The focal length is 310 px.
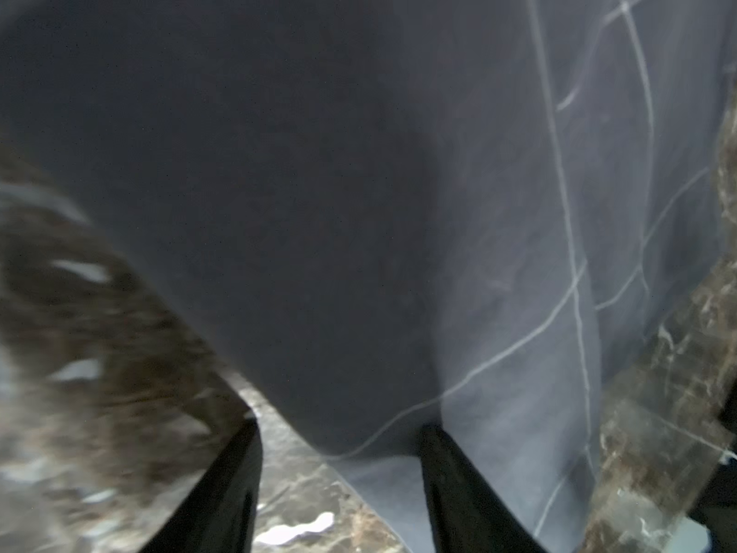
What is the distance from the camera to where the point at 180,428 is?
81 millimetres

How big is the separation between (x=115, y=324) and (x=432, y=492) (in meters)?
0.091

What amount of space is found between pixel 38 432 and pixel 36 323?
25 mm

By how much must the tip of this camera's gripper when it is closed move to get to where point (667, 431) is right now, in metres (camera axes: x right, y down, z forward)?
(0.291, 0.089, 0.225)

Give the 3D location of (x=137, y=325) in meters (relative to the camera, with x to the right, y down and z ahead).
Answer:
(-0.055, 0.011, 0.069)

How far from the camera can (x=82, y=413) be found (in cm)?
6.8

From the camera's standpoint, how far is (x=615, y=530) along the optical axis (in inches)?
13.12

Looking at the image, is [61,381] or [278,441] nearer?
[61,381]

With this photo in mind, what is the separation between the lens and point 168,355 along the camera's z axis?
0.244 ft

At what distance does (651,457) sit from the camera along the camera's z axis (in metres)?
0.319

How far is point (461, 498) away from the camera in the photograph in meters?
0.069

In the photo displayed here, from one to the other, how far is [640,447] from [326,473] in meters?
0.319

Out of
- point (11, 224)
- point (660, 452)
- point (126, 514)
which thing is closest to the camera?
point (11, 224)

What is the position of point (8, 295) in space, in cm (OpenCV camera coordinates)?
(-7.2, 0.4, 5.6)

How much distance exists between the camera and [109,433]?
0.072m

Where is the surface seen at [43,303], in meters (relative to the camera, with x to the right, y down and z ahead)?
(-0.068, 0.005, 0.059)

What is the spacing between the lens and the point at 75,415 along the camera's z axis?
6.7 centimetres

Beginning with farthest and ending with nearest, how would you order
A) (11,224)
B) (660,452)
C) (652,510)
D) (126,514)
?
1. (652,510)
2. (660,452)
3. (126,514)
4. (11,224)

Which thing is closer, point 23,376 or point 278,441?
point 23,376

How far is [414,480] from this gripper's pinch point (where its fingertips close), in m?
0.055

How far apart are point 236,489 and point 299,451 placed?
0.027 metres

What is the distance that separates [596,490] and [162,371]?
1.096 ft

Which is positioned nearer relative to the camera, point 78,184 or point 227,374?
point 78,184

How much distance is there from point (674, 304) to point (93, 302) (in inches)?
12.56

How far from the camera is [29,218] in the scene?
54mm

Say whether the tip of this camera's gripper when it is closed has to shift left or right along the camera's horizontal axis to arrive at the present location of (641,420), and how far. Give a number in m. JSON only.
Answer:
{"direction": "right", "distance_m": 0.229}

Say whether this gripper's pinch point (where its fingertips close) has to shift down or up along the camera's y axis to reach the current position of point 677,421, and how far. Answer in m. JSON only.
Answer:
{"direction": "down", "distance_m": 0.082}
